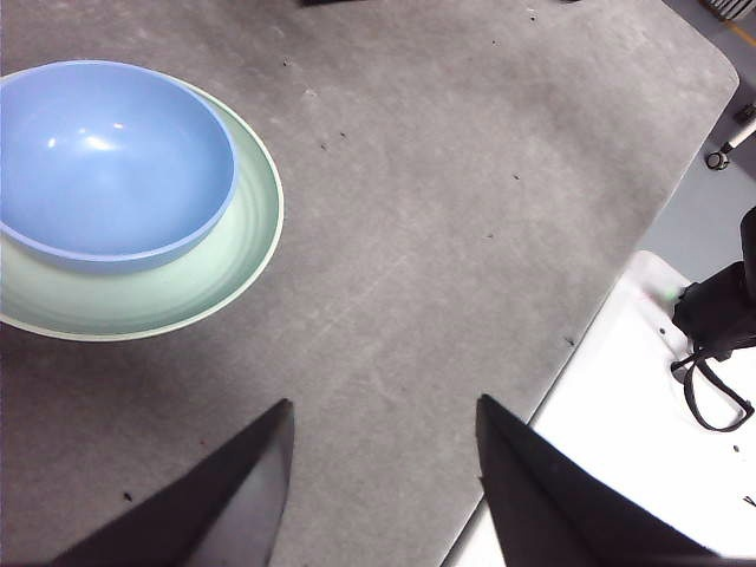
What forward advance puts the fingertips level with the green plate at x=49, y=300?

I'd say 0.146 meters.

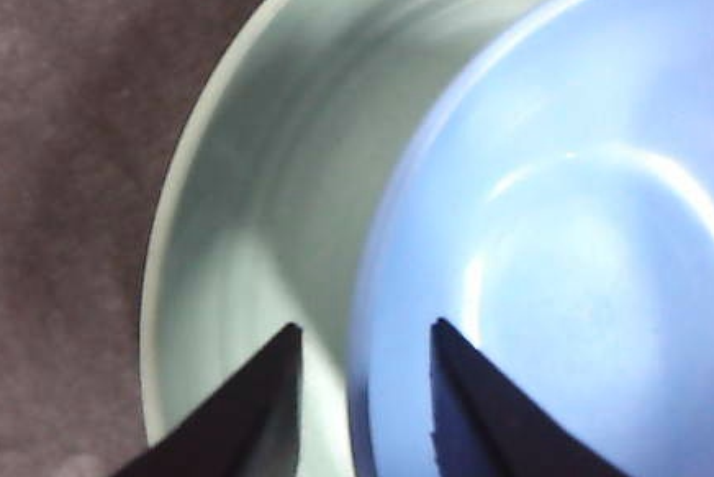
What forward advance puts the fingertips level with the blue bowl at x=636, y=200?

I'd say 0.051 meters.

